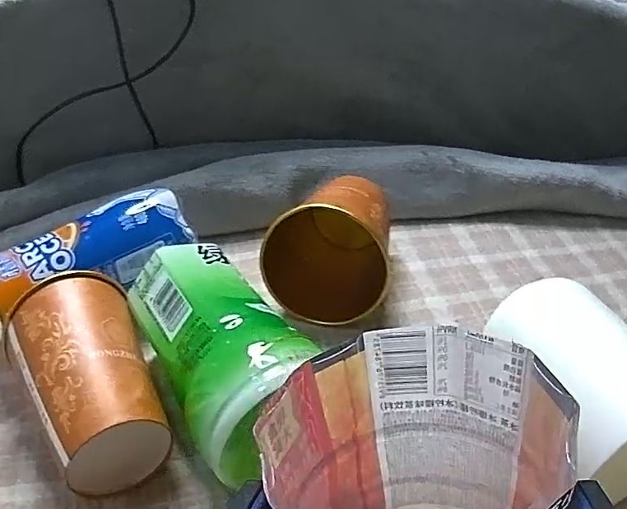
Quick one: depth of the grey rolled blanket at (431,179)? Round it.
Approximately 38 cm.
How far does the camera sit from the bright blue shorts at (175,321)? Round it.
Not in the image.
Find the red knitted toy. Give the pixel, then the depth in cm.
No red knitted toy visible.
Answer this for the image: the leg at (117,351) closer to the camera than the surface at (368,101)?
No leg in view.
